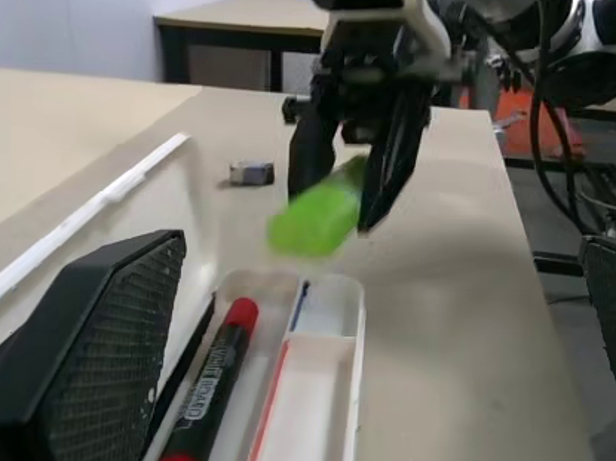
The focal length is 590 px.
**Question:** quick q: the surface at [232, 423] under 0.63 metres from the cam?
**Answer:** Yes.

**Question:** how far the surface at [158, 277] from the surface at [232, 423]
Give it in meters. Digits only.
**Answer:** 0.190

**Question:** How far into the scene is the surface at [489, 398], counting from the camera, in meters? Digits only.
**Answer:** 0.295

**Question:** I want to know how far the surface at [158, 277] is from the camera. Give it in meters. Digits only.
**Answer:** 0.092

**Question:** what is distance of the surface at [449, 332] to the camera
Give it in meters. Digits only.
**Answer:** 0.343

